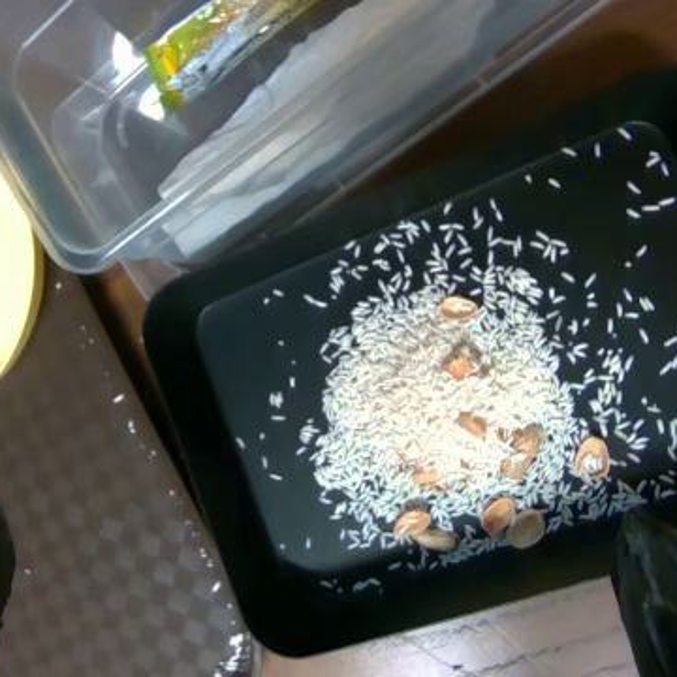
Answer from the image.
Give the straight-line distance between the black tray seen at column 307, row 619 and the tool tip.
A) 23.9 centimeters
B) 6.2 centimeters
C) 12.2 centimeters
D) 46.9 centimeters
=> A
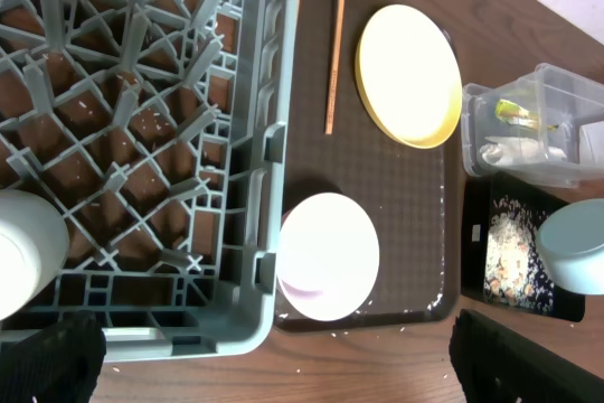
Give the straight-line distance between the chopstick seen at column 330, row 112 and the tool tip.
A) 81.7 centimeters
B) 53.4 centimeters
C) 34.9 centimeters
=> C
